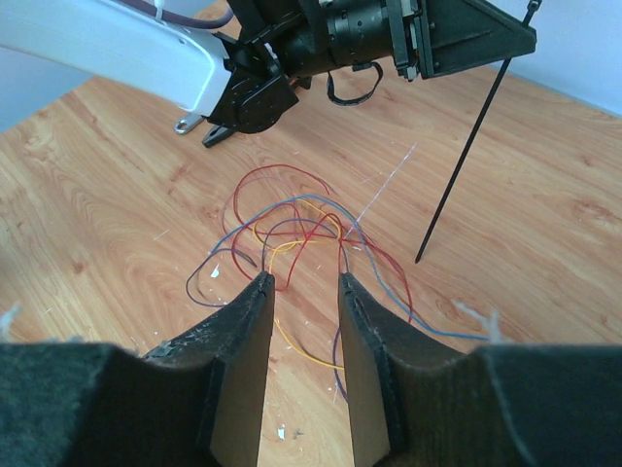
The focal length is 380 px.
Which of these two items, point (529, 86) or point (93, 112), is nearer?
point (529, 86)

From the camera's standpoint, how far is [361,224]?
0.431 meters

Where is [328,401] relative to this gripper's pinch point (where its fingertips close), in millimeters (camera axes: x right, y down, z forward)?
(25, 133, 189)

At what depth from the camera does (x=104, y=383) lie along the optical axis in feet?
0.112

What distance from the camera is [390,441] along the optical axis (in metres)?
0.064

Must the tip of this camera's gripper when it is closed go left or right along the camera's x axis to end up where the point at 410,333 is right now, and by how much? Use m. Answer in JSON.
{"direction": "right", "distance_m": 0.030}

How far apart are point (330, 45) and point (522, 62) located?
1.199 feet

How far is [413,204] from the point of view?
0.436m

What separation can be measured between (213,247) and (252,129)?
154mm

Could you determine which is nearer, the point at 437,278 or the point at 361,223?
the point at 437,278

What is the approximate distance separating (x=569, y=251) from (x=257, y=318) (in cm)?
39.8

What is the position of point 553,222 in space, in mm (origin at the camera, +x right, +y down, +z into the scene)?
(263, -9, 401)

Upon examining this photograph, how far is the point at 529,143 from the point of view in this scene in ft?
1.511

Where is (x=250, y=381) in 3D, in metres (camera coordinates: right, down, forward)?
(-0.014, 0.036, 0.091)

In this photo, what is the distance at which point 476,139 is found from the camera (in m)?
0.475

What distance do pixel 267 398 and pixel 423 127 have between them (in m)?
0.378

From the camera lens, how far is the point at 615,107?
486 mm

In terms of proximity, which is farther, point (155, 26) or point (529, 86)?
point (529, 86)

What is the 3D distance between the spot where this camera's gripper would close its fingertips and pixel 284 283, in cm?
25.9

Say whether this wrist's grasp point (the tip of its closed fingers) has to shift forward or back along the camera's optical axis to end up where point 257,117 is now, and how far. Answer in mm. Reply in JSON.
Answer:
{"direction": "forward", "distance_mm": 196}

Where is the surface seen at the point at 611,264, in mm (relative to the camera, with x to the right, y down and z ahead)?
(300, 33, 370)

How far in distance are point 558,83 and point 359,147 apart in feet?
0.964

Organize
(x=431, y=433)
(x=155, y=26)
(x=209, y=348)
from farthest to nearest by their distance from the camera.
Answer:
(x=155, y=26) > (x=209, y=348) > (x=431, y=433)

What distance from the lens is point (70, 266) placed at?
45.3 centimetres

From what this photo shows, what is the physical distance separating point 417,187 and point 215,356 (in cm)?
41.4

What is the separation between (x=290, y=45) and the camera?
32.8 centimetres

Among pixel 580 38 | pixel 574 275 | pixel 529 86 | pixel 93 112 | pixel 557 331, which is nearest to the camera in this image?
pixel 557 331
